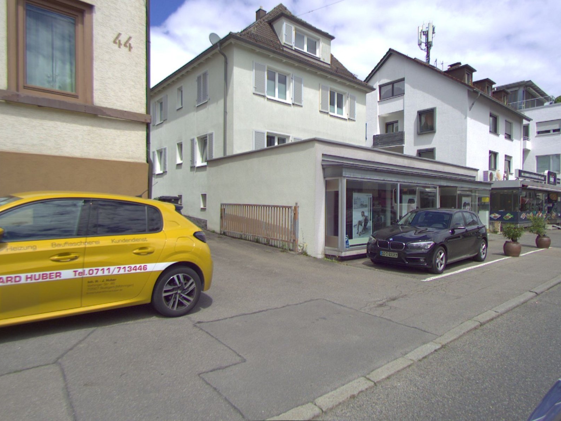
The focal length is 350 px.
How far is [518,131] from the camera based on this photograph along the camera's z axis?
2840 centimetres

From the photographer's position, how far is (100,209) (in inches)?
151

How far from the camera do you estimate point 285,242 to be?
1012 cm

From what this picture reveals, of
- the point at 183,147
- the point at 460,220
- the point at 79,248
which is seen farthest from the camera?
the point at 183,147

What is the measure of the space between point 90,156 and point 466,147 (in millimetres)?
22391

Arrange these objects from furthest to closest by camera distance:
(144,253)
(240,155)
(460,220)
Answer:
1. (240,155)
2. (460,220)
3. (144,253)

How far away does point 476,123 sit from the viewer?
890 inches

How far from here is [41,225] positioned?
464cm

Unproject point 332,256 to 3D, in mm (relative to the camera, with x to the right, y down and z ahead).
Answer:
(1409, 1179, 9303)

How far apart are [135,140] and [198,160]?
10.9 metres

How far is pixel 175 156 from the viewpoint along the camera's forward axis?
1883 centimetres

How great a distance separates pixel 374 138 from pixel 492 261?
19070 mm

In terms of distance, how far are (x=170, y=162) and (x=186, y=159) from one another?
6.67 ft

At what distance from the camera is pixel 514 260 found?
31.1 ft

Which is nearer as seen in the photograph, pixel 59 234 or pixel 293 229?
pixel 59 234

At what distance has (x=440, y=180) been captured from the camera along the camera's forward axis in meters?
12.2

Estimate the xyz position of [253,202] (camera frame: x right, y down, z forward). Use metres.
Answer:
(-0.87, -0.25, 11.46)

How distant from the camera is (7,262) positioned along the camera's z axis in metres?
3.26

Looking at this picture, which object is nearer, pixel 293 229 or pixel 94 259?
pixel 94 259

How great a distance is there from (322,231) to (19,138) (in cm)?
669

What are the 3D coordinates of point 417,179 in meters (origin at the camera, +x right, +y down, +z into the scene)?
(4.43, -0.97, 11.11)

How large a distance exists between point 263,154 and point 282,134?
5.57 m

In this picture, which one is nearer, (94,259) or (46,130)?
(94,259)
